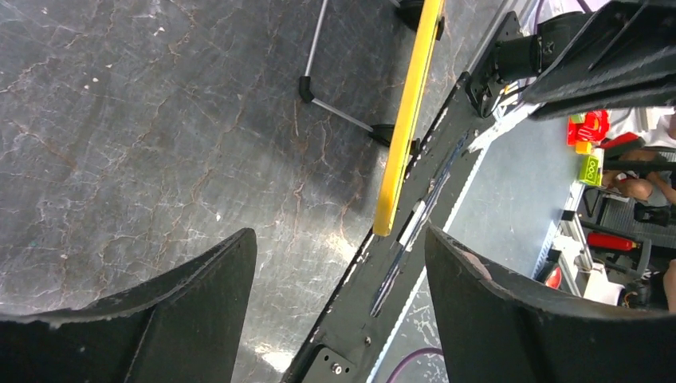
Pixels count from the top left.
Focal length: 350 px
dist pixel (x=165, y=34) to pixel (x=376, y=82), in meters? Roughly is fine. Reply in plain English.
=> Between pixel (x=165, y=34) and pixel (x=376, y=82), the distance is 0.22 meters.
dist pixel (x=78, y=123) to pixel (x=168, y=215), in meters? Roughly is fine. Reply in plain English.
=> Between pixel (x=78, y=123) and pixel (x=168, y=215), the distance is 0.09 meters.
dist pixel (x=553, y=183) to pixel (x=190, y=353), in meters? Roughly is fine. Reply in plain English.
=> Between pixel (x=553, y=183) and pixel (x=190, y=353), the distance is 0.86 meters.
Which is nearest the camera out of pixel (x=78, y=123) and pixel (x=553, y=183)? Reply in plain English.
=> Of the two, pixel (x=78, y=123) and pixel (x=553, y=183), the one nearest the camera is pixel (x=78, y=123).
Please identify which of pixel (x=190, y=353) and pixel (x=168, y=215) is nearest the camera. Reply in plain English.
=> In this photo, of pixel (x=190, y=353) and pixel (x=168, y=215), the one closer to the camera is pixel (x=190, y=353).
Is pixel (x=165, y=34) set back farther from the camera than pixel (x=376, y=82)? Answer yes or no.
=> no
